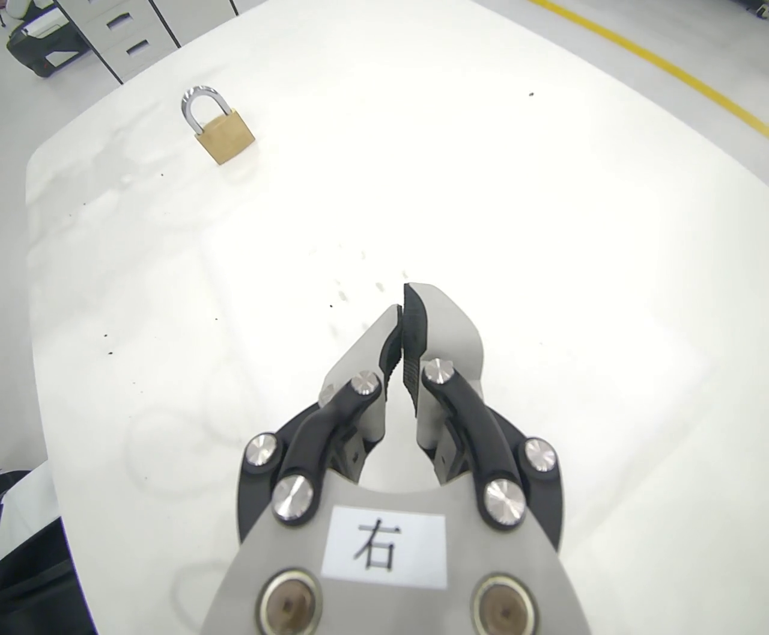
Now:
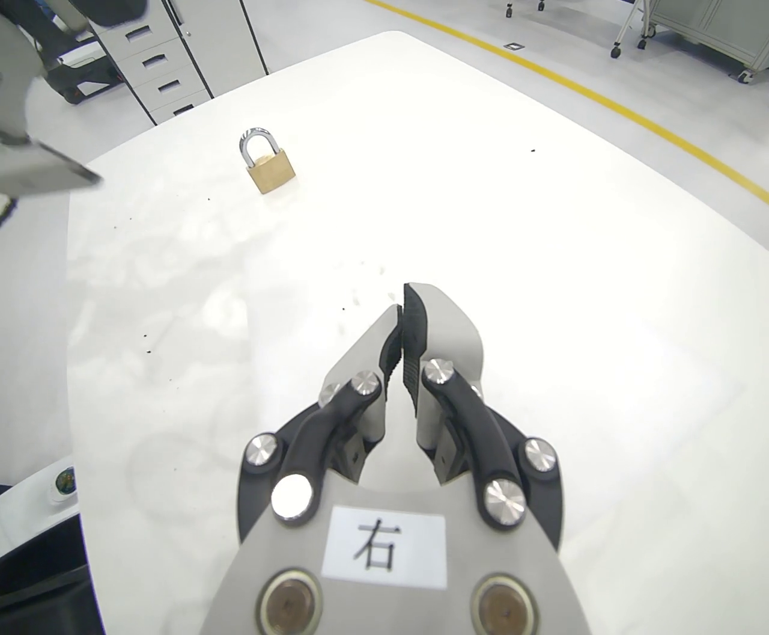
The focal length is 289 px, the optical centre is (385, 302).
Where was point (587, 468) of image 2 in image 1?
[585, 468]
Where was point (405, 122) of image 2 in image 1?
[378, 64]
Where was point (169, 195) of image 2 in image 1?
[123, 174]
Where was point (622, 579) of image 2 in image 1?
[618, 586]
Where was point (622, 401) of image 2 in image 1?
[627, 391]
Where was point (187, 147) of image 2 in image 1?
[140, 116]
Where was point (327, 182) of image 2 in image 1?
[290, 144]
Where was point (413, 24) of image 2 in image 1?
out of view
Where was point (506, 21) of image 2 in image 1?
out of view
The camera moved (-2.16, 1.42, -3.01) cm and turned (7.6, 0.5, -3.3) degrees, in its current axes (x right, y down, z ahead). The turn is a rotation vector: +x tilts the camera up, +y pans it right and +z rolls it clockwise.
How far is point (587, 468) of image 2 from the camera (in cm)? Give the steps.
In image 1: (585, 468)
Lens distortion: too large to triangulate
Estimated depth ≈ 16.5 cm
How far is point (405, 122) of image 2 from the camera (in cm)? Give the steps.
In image 1: (378, 64)
Lens distortion: too large to triangulate
Estimated depth ≈ 35.7 cm
